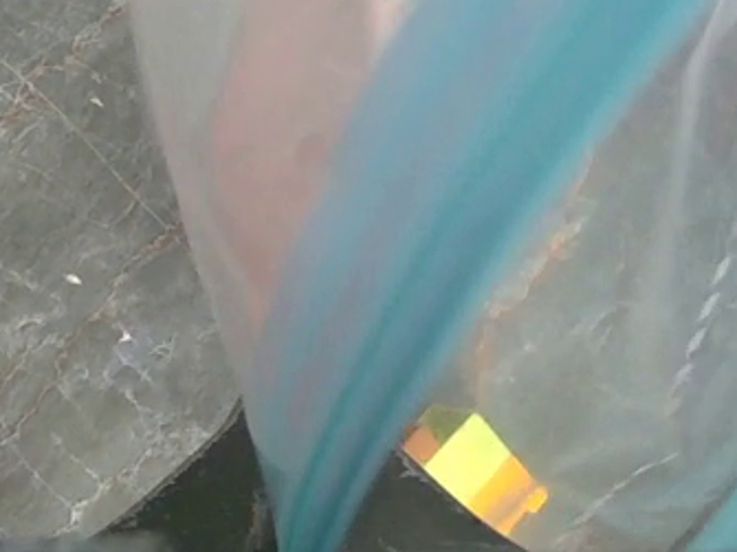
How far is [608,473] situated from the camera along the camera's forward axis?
1.184 ft

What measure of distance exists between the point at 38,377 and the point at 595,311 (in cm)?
20.2

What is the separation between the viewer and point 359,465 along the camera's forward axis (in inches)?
3.82

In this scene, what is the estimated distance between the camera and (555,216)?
0.363 m

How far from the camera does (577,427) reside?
14.07 inches

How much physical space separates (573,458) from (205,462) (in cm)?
27.7

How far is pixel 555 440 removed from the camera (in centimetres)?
35.3

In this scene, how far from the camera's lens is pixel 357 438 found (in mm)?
105

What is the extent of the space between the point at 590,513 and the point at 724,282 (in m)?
0.109

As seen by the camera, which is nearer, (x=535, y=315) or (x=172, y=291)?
(x=172, y=291)

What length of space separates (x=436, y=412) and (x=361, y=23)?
0.137 m

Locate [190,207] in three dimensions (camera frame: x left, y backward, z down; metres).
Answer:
(0.059, -0.311, -0.023)

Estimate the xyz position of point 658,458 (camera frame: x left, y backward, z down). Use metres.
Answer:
(-0.110, -0.370, 0.069)

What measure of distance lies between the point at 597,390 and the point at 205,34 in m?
0.192

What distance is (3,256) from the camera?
285mm

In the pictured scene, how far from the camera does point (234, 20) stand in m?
0.321

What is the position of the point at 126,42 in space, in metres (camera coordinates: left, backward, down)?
(0.079, -0.304, -0.076)

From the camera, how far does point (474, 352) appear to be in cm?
34.4

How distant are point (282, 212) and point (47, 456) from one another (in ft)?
0.357
